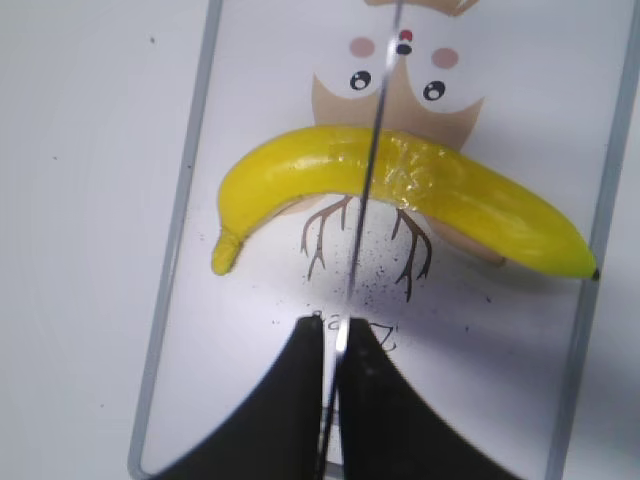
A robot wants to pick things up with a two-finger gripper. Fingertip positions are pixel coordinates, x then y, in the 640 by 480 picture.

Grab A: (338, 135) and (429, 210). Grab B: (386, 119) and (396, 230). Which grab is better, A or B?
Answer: B

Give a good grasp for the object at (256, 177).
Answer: [[382, 113], [384, 231]]

